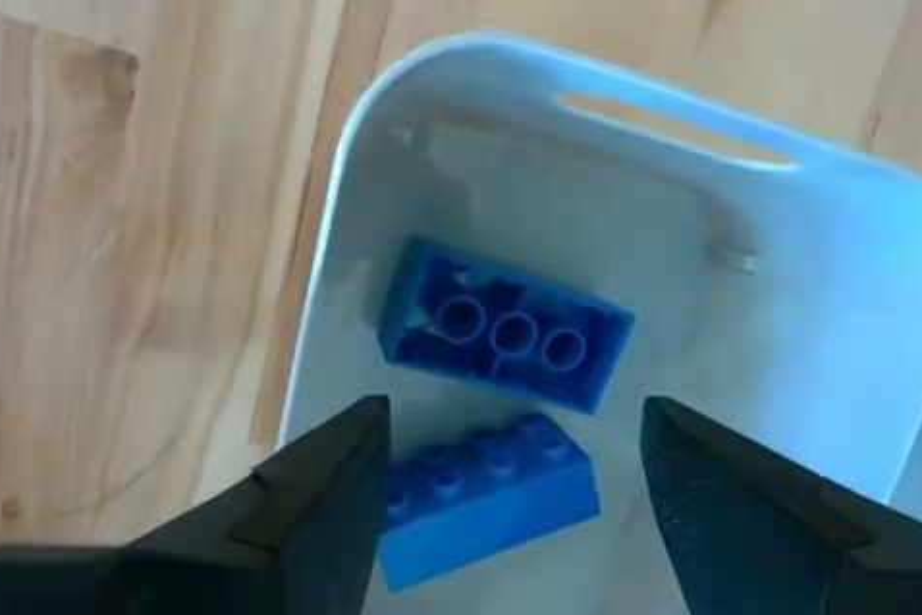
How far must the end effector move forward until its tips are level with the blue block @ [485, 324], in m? 0.060
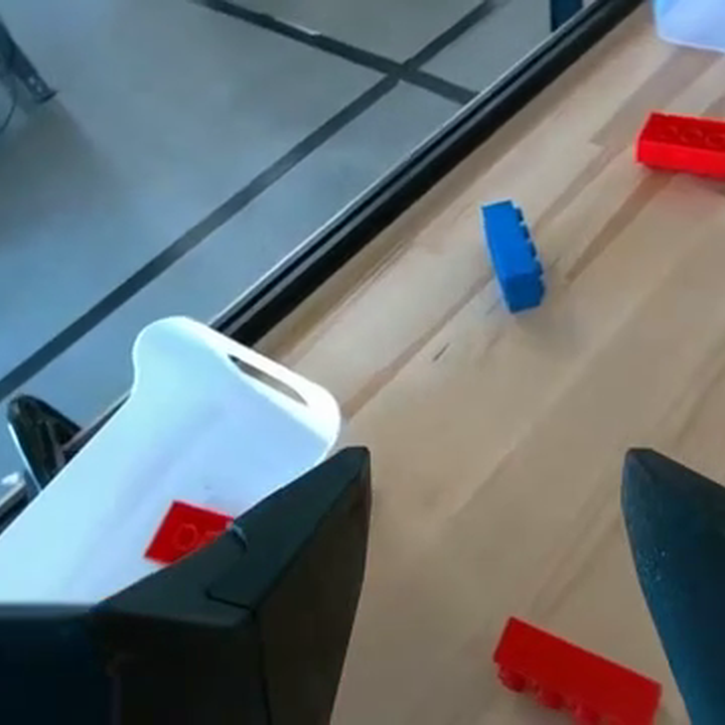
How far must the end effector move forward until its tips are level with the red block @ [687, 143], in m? 0.354
